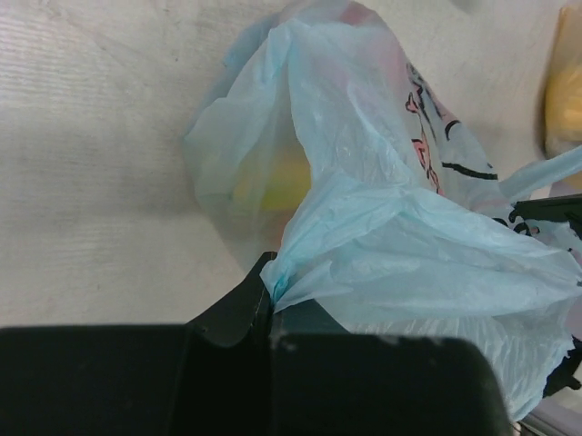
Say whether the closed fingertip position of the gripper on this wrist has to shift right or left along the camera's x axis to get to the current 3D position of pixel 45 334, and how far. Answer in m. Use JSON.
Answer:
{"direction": "left", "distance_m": 0.018}

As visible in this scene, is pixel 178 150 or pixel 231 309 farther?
pixel 178 150

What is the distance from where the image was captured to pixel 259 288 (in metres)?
0.104

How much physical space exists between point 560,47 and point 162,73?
21.96 inches

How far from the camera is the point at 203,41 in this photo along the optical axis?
222mm

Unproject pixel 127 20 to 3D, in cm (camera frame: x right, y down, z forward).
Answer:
(-8.9, -11.1, 19.5)

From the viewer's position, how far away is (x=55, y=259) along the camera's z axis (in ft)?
0.672

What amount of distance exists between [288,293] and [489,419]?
2.89 inches

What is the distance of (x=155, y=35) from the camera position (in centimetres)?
20.5

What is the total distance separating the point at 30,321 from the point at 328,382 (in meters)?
0.237

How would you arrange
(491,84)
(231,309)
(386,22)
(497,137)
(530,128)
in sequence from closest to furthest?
(231,309)
(386,22)
(491,84)
(497,137)
(530,128)

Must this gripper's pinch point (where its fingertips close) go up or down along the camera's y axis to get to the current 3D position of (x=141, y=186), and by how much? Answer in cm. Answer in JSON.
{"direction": "up", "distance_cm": 3.9}

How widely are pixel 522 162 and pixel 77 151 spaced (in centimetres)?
59.2

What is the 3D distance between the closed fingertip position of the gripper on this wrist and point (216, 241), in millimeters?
125

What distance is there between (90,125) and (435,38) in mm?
324

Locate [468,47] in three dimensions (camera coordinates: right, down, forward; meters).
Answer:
(0.197, -0.191, 0.387)

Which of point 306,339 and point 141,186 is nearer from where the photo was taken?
point 306,339

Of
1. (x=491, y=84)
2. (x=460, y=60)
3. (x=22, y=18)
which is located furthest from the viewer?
(x=491, y=84)

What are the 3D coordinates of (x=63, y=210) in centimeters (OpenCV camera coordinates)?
(-12.8, -0.7, 20.1)

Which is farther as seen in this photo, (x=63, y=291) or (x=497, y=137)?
(x=497, y=137)

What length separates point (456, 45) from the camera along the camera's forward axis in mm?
374

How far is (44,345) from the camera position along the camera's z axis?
0.105 ft

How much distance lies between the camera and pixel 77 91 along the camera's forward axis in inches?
7.47

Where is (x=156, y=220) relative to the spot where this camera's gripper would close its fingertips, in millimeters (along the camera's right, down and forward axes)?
(-82, -18, 85)

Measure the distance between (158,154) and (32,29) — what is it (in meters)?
0.085

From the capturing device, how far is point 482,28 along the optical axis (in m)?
0.394

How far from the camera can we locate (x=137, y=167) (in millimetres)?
219
